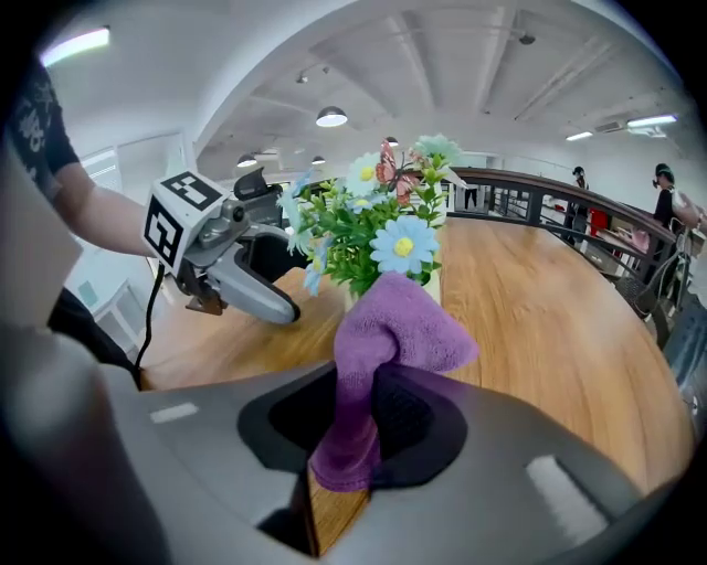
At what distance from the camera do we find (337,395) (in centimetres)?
9.0

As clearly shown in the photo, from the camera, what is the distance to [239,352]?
180 mm

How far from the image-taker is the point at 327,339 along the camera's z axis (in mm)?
192

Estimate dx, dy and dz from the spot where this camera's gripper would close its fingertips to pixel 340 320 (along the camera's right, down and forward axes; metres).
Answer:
(-0.014, 0.001, 0.110)

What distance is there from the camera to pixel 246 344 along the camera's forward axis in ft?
0.63

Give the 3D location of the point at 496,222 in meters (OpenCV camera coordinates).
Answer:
(0.615, -0.255, 0.585)

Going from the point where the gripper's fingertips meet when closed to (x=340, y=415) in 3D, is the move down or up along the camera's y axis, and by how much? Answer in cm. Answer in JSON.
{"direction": "down", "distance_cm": 3.4}

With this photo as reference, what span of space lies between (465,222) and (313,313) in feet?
2.27

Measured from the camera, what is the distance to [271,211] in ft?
3.17

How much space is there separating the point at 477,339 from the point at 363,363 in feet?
0.50

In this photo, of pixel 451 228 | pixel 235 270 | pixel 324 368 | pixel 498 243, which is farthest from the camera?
pixel 451 228

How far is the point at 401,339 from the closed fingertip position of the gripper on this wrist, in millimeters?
40

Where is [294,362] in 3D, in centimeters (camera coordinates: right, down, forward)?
(-6.8, 9.1, 16.6)

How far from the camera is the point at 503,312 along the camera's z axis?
185 mm

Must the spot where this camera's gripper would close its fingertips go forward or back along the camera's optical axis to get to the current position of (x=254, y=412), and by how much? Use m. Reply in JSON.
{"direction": "back", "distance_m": 0.064}

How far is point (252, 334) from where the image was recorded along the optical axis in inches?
8.14

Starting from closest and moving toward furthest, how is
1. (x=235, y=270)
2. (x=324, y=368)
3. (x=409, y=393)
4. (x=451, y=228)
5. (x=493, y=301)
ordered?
(x=409, y=393)
(x=324, y=368)
(x=235, y=270)
(x=493, y=301)
(x=451, y=228)

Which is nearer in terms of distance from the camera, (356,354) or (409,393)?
(409,393)

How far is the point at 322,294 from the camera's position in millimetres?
275

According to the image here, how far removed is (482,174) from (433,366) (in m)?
0.91

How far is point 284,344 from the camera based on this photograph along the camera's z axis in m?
0.19

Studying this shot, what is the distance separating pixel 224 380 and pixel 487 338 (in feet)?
1.01

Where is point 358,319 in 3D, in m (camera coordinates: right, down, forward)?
(0.001, 0.023, 0.097)

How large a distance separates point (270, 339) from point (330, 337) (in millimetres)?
83

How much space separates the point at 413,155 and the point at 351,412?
65.7 centimetres

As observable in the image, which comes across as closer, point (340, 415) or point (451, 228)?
point (340, 415)
